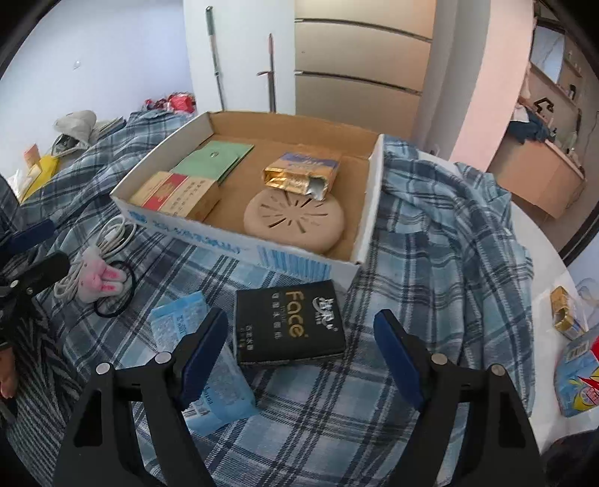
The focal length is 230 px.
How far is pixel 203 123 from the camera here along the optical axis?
26.6 cm

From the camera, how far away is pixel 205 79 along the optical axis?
1226 millimetres

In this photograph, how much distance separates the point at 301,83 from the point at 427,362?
1013 mm

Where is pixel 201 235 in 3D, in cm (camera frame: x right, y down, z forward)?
(-7.1, -1.1, 15.9)

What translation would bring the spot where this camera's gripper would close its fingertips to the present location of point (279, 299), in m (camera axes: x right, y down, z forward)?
(-0.012, -0.007, 0.007)

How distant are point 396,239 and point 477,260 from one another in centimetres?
7.8

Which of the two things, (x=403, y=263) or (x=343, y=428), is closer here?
(x=343, y=428)

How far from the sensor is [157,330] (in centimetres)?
11.6

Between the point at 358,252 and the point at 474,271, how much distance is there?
0.114 meters

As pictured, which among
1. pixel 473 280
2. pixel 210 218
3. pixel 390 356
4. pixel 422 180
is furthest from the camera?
pixel 422 180

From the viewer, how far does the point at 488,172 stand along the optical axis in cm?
91.6

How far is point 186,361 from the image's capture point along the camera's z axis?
6.7cm

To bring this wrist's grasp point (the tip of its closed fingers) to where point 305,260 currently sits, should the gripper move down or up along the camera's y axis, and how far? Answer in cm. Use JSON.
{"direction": "up", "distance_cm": 3.0}

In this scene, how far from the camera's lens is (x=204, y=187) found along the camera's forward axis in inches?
7.49

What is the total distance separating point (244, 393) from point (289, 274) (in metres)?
0.088

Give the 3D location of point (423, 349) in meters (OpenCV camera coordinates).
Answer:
(0.047, 0.037, 0.072)

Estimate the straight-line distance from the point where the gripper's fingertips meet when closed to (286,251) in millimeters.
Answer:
38

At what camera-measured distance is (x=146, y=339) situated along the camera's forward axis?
5.25 inches

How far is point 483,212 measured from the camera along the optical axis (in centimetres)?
15.2

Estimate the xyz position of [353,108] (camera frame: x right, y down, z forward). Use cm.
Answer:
(23.1, -58.6, 80.6)

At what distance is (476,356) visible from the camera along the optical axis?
4.32 inches

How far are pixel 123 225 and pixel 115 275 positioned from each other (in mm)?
69

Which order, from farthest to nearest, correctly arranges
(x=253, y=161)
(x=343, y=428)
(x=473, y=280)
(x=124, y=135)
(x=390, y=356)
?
(x=124, y=135)
(x=253, y=161)
(x=473, y=280)
(x=343, y=428)
(x=390, y=356)

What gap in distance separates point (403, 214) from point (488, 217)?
89mm

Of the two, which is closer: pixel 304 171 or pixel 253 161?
pixel 304 171

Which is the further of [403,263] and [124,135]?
[124,135]

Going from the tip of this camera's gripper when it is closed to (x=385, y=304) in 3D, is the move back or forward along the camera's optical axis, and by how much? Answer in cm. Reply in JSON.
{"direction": "forward", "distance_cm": 2.6}
